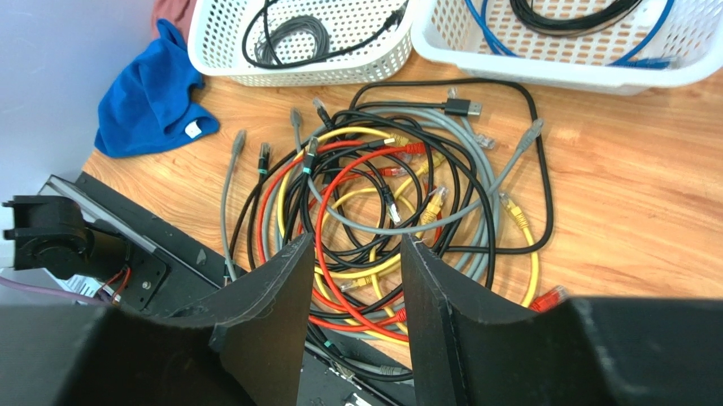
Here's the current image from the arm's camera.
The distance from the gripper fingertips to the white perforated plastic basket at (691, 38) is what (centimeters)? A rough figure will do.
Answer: Approximately 37 cm.
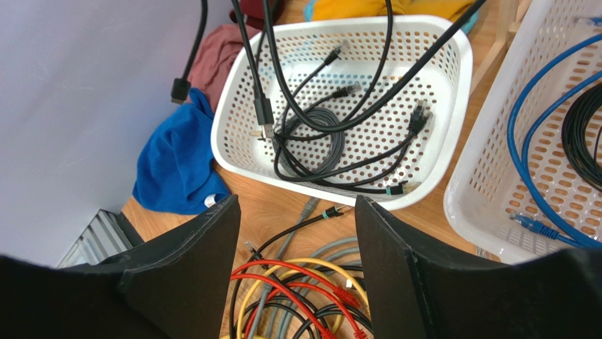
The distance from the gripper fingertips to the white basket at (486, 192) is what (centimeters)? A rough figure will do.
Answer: Approximately 26 cm.
